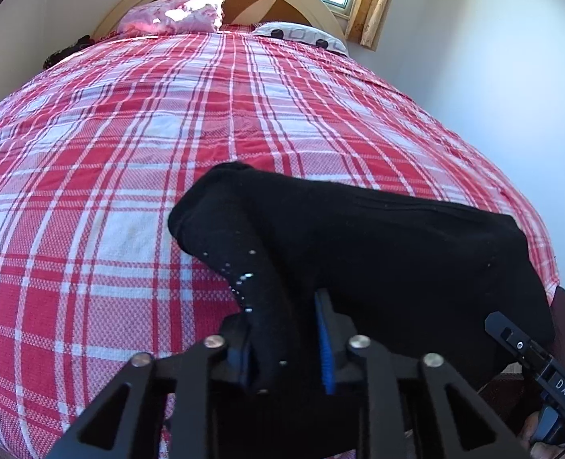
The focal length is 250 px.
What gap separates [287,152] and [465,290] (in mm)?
191

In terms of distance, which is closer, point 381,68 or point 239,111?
point 239,111

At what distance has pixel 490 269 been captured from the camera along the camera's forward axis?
136mm

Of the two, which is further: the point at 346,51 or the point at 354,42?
the point at 354,42

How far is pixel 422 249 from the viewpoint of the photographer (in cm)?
13.4

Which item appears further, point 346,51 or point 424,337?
point 346,51

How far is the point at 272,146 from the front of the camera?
0.769 feet

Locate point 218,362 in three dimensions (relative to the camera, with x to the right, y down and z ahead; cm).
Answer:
(-2.2, 4.5, 7.3)

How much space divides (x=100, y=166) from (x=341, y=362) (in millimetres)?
241

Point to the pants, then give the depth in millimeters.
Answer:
(374, 248), 132 millimeters

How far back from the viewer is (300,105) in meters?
0.351

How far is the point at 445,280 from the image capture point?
131 mm

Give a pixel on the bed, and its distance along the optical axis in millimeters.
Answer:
[133,159], 195 millimeters

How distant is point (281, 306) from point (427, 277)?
0.094m

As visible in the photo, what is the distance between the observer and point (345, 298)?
0.412 ft

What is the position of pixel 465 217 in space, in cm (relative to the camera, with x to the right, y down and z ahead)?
(14.5, -1.0, 15.6)

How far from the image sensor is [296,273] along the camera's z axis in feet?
0.411

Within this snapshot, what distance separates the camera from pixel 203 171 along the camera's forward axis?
0.202 metres

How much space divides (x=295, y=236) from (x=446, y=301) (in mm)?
108
